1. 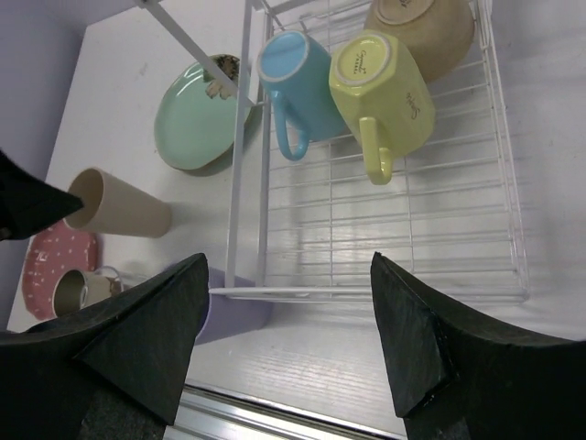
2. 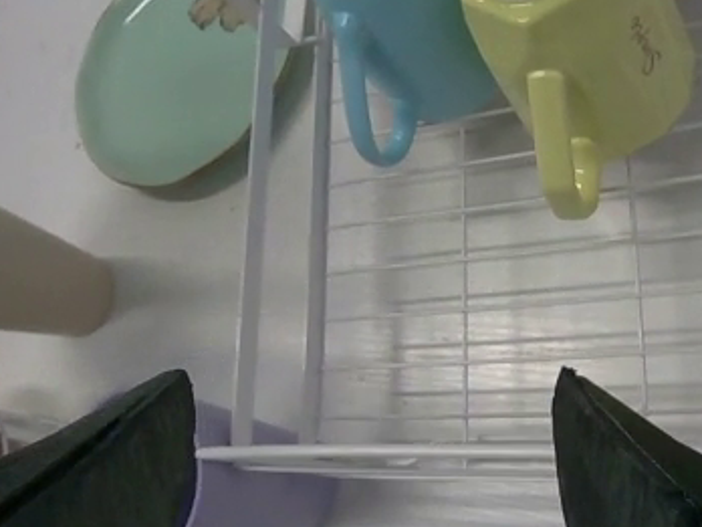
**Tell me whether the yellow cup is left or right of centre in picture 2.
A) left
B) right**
B)

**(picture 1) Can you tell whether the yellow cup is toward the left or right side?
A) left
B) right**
B)

